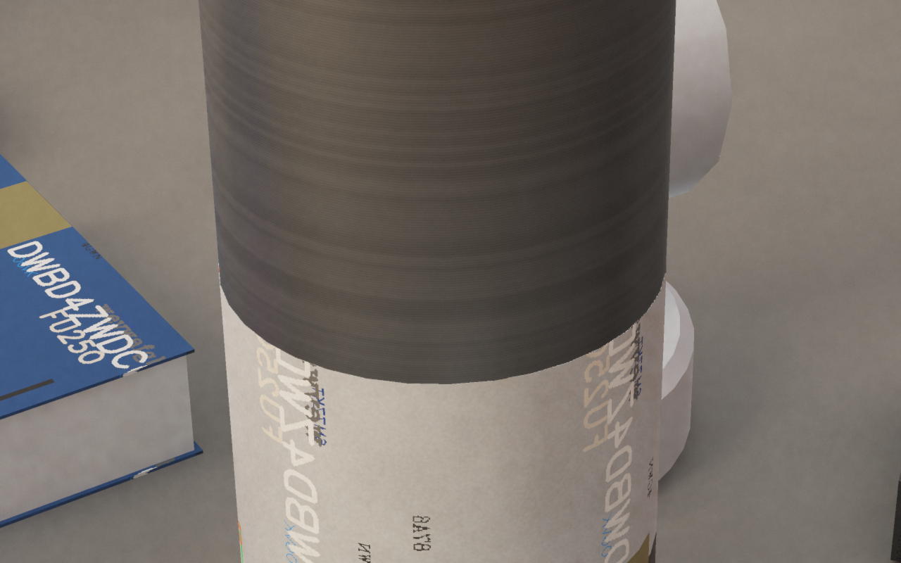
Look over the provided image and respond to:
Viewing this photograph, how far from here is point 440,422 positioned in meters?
0.45

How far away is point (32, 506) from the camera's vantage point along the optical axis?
0.67 meters

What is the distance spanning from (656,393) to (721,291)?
279 mm

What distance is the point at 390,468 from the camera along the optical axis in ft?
1.49

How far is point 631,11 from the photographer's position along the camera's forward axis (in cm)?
42.1

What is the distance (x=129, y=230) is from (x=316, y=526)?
1.108 ft

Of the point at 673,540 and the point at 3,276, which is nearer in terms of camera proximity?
the point at 673,540

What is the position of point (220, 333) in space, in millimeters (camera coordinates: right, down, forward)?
(-70, 16, 740)

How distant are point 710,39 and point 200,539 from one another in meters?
0.19

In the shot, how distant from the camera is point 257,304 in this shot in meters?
0.45

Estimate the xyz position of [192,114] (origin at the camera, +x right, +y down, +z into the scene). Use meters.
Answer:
(-0.091, -0.059, 0.859)

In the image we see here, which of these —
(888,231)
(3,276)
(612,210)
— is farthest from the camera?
(888,231)

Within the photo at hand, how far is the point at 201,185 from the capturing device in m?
0.82

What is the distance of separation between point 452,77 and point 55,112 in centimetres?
47.4

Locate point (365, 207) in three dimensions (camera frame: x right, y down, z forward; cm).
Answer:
(-1.5, -1.3, 42.6)

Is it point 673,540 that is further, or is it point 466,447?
point 673,540

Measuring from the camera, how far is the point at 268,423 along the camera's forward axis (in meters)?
0.47

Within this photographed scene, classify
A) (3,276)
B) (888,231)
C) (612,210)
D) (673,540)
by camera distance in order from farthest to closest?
(888,231) → (3,276) → (673,540) → (612,210)

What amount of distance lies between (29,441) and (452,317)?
0.25 metres

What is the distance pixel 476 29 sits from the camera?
1.331 feet

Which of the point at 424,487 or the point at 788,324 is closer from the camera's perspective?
the point at 424,487

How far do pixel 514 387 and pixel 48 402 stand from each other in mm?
237

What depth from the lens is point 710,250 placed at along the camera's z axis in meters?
0.78
